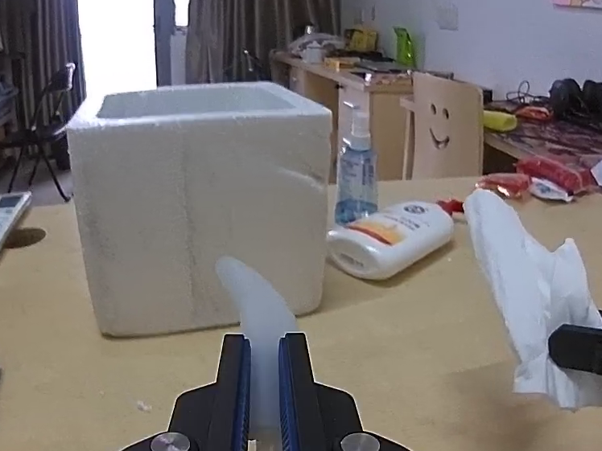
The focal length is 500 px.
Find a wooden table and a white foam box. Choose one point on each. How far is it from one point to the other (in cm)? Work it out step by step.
Wooden table: pixel (66, 385), depth ~ 30.3 cm
White foam box: pixel (203, 208), depth ~ 33.0 cm
Offset across the image ~ 15.1 cm
Depth offset = 33.0 - 30.3 = 2.7 cm
Straight-line distance = sqrt(offset across the image**2 + depth offset**2) = sqrt(15.1**2 + 2.7**2) = 15.3 cm
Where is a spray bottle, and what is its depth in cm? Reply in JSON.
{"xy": [356, 176], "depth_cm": 52.7}
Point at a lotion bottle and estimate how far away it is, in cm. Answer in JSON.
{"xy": [392, 240], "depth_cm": 43.4}
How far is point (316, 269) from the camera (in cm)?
37.3
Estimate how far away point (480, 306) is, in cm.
38.9
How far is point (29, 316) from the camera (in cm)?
38.0
